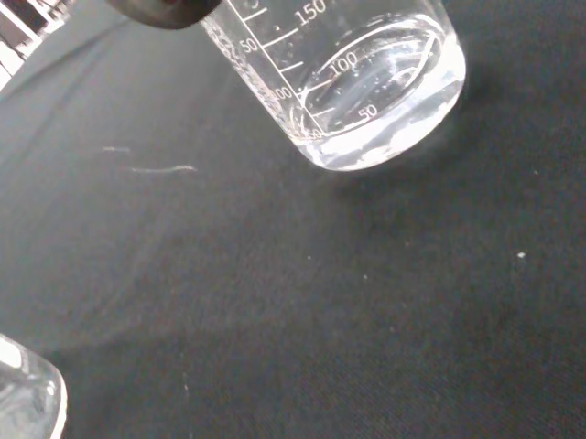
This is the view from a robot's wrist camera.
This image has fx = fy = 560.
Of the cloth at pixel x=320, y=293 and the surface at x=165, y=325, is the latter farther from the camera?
Yep.
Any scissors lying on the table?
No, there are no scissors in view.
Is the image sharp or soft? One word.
Soft
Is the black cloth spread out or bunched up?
Spread out, lightly creased
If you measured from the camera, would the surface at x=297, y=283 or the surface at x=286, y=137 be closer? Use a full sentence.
Of the surface at x=297, y=283 and the surface at x=286, y=137, the lower depth value goes to the surface at x=297, y=283.
